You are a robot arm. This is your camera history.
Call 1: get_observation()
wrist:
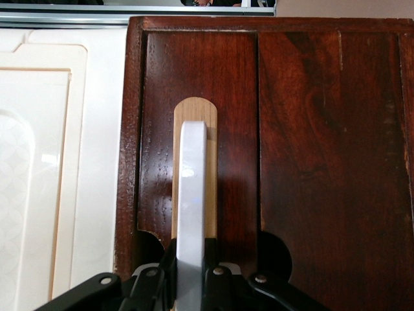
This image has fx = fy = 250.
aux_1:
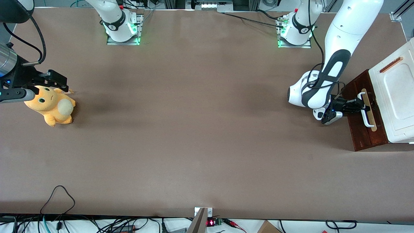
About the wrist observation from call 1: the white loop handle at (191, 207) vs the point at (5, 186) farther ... the point at (5, 186)
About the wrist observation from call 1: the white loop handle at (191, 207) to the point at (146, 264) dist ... 0.060 m
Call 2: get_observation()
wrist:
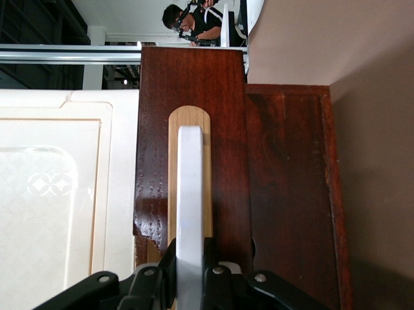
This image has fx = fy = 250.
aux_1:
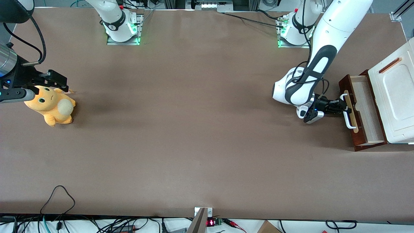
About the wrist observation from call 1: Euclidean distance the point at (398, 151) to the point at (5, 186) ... 0.273 m
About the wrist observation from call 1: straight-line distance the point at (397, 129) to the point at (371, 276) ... 0.098 m
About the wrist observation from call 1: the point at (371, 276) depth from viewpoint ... 0.159 m
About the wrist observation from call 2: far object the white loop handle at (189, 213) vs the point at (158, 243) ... the point at (158, 243)
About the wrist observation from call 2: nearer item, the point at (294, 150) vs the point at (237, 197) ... the point at (237, 197)
